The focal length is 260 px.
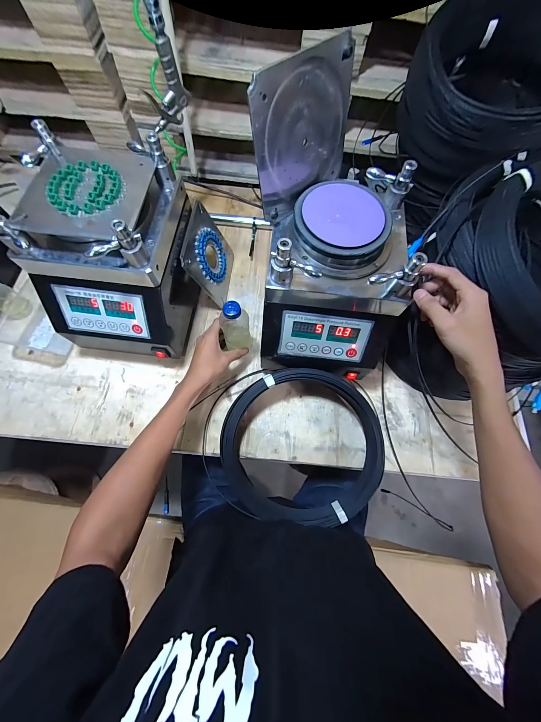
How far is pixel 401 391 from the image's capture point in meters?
0.584

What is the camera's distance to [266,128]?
32.0 centimetres

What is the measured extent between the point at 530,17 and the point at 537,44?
0.171 ft

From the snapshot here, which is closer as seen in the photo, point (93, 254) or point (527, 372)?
point (93, 254)

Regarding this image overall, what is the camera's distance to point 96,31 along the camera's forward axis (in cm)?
60.5

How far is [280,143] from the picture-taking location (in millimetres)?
341

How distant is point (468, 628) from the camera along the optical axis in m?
0.552

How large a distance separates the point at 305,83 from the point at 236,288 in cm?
39.9

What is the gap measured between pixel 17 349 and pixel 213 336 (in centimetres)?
46.9

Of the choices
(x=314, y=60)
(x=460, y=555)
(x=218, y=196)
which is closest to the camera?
(x=314, y=60)

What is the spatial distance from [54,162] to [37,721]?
2.079 ft

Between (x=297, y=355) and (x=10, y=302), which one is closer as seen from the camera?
(x=297, y=355)

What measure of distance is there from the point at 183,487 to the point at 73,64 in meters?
1.079

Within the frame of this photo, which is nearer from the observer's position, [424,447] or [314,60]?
[314,60]

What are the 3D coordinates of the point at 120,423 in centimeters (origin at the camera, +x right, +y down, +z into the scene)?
(-31.4, 13.0, 54.4)

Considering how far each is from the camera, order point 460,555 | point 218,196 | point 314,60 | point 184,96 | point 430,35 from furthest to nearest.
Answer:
1. point 460,555
2. point 218,196
3. point 184,96
4. point 430,35
5. point 314,60

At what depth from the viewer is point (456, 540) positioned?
1.112 metres

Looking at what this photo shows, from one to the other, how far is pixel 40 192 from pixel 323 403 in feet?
1.950

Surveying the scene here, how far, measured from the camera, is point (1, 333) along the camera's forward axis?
0.571 m

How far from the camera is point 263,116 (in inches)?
12.11

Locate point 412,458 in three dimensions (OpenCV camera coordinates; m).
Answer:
(0.296, 0.204, 0.543)

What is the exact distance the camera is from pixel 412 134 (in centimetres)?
50.9

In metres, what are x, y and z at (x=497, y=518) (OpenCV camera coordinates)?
(0.276, 0.191, 0.316)
